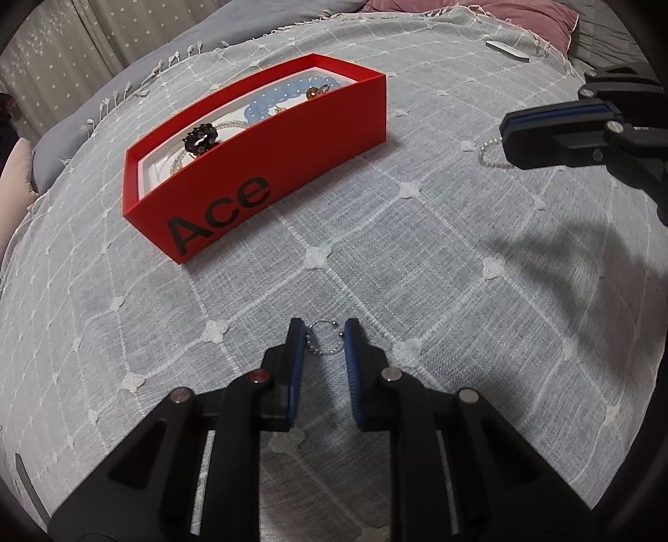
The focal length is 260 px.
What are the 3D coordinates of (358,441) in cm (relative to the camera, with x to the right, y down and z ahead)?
(1.6, 8.0, 9.4)

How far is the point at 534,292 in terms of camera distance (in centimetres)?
10.7

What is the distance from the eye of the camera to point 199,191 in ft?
0.41

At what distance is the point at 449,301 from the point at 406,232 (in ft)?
0.15

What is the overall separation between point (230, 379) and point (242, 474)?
81mm

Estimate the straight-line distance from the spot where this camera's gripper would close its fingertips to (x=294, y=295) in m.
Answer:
0.02

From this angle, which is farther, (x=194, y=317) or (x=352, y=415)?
(x=194, y=317)

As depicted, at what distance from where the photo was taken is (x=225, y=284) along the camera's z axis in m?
0.14

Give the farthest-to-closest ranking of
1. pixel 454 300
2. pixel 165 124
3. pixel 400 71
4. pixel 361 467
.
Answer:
pixel 400 71
pixel 165 124
pixel 454 300
pixel 361 467

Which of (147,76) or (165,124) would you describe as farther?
(147,76)

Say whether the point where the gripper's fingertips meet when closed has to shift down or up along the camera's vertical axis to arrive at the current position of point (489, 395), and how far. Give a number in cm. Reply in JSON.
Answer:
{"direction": "down", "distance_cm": 2.8}

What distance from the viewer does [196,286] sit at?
5.73 inches

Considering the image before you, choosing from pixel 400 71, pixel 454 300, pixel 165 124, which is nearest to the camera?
pixel 454 300

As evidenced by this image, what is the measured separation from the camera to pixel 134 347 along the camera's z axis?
13.1 cm

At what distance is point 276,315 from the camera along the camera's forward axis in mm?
129

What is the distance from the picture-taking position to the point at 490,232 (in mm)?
129

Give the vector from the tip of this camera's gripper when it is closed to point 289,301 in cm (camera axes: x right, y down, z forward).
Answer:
(-1.7, -1.5, 0.1)

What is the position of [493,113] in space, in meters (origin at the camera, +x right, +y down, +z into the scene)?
(0.169, -0.148, 0.181)

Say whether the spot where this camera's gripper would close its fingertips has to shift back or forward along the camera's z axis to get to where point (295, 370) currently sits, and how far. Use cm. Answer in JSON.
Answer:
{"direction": "back", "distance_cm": 4.8}

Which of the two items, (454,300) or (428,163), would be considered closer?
(454,300)

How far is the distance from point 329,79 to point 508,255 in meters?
0.17

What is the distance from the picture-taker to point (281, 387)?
0.07 meters

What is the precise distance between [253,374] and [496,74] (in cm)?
43.8

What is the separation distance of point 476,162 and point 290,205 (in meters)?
0.14

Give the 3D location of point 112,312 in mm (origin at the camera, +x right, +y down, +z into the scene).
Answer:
(-163, 38, 147)

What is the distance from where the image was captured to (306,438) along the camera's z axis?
9.7 centimetres

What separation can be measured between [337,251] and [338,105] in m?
0.09
